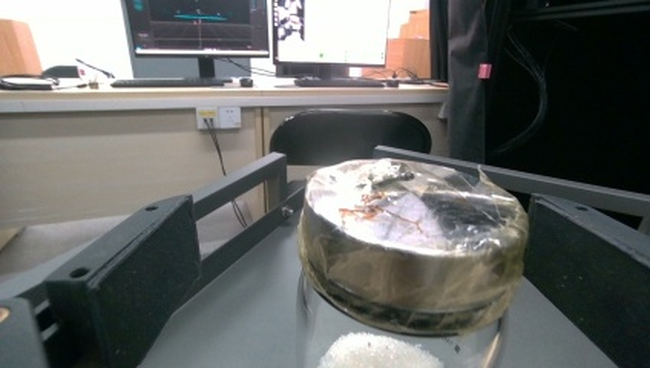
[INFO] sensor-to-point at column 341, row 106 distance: 1.53 m
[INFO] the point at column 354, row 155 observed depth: 0.89 m
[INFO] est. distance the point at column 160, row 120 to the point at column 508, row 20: 1.39 m
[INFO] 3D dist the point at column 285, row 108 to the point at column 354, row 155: 0.66 m
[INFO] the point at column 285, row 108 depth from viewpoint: 1.45 m
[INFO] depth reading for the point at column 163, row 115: 1.28 m
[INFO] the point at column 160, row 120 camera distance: 1.28 m
